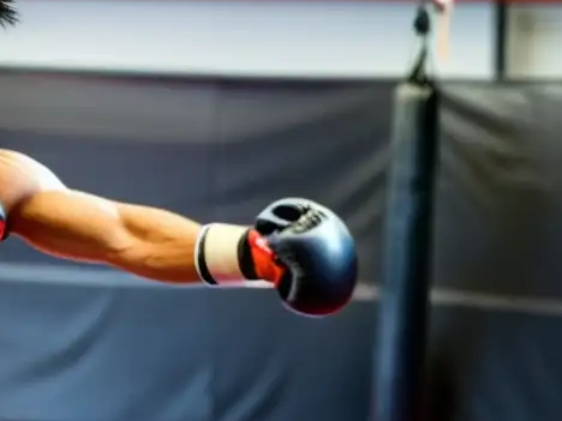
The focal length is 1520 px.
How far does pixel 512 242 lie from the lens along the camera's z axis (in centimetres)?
588

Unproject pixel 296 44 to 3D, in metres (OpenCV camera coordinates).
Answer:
(0.06, -0.72, 6.62)

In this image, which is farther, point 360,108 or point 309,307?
point 360,108

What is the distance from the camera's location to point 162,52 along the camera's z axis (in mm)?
6805

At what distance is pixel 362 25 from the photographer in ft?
21.4

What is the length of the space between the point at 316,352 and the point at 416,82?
1.24 m

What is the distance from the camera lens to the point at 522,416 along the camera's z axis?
19.2ft

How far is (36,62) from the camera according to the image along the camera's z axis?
22.8ft

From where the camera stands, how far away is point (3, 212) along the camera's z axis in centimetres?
241

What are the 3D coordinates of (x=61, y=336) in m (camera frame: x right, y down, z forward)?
(-0.93, 0.53, 6.43)

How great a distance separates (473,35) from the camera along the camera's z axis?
639cm

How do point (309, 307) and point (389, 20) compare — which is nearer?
point (309, 307)

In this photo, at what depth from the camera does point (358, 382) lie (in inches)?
240

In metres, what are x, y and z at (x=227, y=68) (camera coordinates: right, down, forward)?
(-0.23, -0.62, 6.70)

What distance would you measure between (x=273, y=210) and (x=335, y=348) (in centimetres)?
363

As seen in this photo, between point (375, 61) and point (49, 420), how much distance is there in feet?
6.76

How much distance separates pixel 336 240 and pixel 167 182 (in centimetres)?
394

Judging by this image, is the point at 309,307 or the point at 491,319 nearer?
the point at 309,307

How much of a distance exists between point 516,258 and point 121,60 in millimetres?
2085

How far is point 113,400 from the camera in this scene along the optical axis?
20.9ft

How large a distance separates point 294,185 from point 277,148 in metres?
0.17
